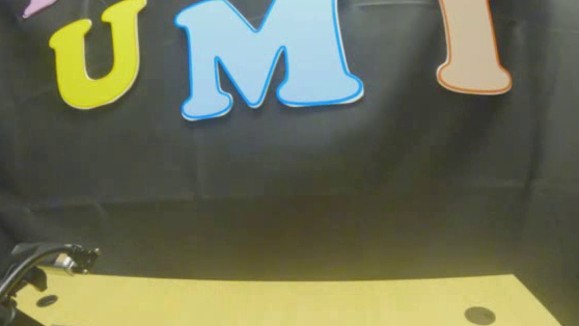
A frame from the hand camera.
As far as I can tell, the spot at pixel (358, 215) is 0.589 m from the camera.
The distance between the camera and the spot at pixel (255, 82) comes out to 0.609 m.
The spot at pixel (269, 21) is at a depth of 0.586 m.
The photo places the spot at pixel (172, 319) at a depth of 0.450 m.
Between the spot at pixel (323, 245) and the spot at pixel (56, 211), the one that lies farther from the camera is the spot at pixel (56, 211).
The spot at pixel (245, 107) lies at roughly 0.623 m from the camera.
